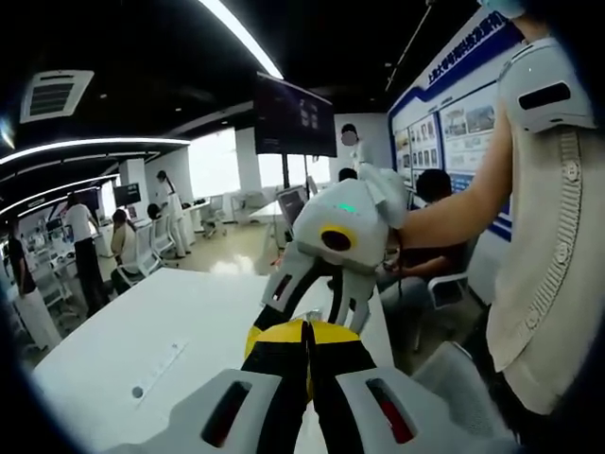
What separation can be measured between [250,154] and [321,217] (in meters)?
5.216

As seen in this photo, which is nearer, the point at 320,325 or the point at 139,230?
the point at 320,325

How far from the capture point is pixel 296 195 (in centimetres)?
104.2

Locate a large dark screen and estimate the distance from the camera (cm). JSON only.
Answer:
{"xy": [293, 118], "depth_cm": 80.1}

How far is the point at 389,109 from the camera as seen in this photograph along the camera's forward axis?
3.745 meters

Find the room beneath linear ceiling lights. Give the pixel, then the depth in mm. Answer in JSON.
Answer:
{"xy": [232, 241], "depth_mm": 3975}

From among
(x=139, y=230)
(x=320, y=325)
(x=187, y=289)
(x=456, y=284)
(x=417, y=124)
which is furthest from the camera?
(x=417, y=124)

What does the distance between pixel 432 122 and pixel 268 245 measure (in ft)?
10.734

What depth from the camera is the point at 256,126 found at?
0.656 metres

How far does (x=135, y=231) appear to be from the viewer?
1610 millimetres

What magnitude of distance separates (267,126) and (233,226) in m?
4.763

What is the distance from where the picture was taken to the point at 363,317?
0.519ft

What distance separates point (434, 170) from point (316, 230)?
3.719ft

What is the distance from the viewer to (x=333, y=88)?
3121 millimetres

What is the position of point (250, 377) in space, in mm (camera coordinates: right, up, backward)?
(-19, -52, -53)

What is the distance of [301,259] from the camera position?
0.177 metres

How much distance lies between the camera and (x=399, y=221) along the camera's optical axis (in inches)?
5.70

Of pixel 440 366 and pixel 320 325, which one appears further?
pixel 440 366

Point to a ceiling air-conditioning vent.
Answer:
(52, 96)

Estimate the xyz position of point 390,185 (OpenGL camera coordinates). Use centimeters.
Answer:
(6.5, 3.2, -14.2)
